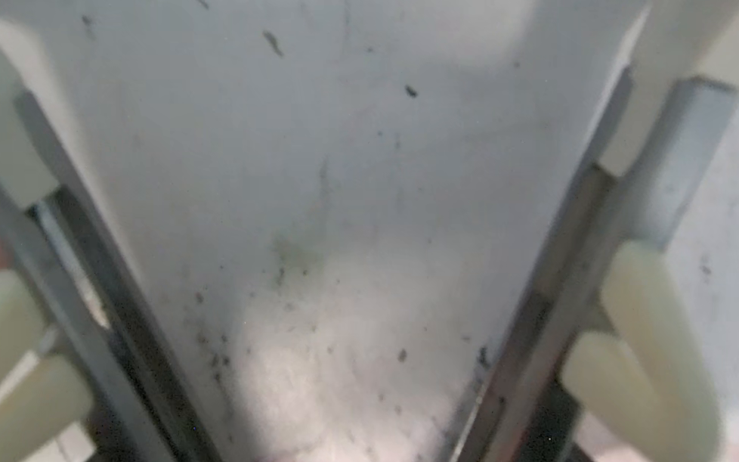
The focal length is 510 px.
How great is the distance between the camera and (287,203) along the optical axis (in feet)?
0.277

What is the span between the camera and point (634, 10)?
3.07 inches

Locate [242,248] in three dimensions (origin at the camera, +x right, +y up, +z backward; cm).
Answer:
(-2.2, -0.3, -8.7)

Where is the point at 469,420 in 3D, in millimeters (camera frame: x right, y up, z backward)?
(18, -32, -100)

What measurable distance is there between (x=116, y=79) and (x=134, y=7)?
0.011 metres

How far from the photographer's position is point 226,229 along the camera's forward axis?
0.280ft

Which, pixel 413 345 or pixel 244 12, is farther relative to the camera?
pixel 413 345

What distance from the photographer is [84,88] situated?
0.247 feet

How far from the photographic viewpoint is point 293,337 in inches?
3.66

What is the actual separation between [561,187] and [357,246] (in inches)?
1.37

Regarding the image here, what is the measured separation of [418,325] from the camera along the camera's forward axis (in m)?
0.094

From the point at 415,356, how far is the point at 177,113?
0.057 m

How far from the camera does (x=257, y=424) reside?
3.89 inches

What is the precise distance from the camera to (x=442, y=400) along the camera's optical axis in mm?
100

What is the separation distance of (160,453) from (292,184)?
4.2 centimetres

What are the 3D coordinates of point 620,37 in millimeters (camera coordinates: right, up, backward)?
(38, 28, -79)

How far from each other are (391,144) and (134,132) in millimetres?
42

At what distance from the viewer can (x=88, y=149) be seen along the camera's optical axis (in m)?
0.079
